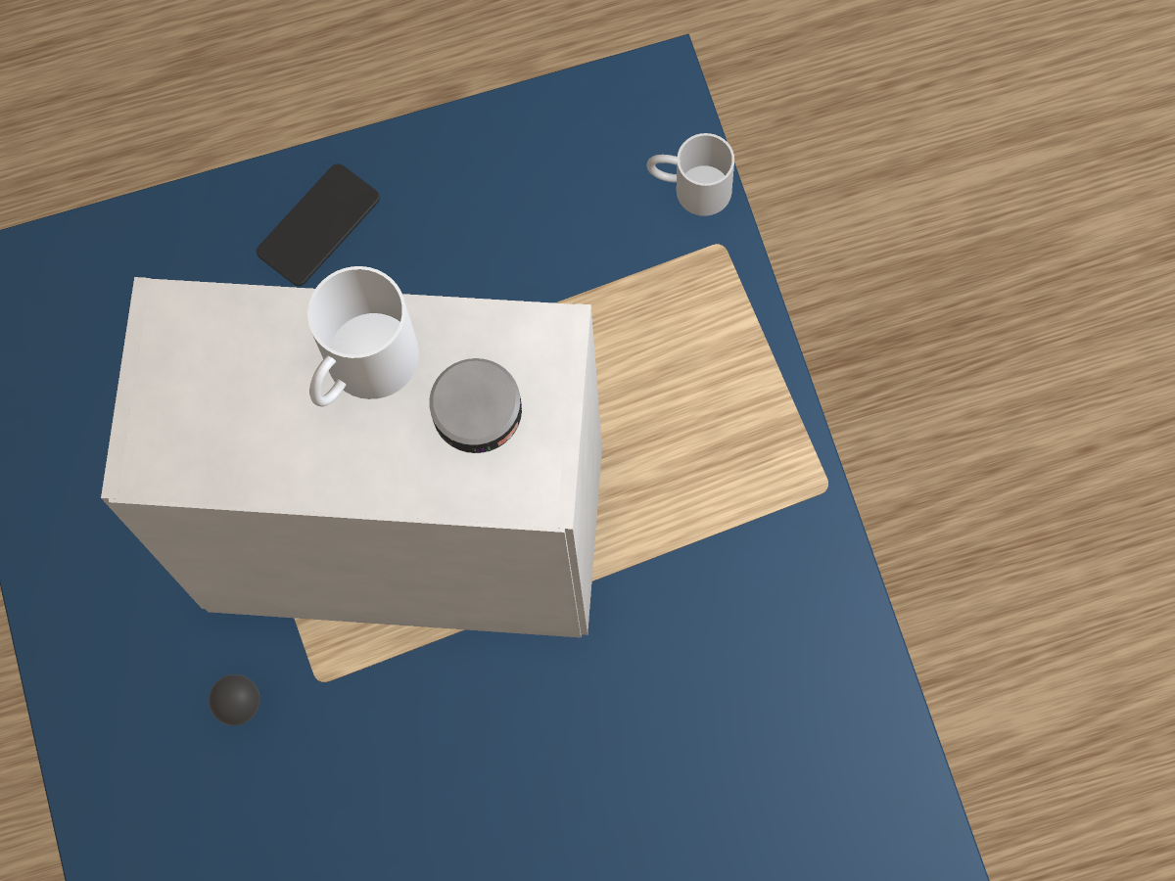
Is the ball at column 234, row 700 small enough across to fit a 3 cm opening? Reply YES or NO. NO
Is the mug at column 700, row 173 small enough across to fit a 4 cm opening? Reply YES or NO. NO
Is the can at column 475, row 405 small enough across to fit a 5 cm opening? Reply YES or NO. NO
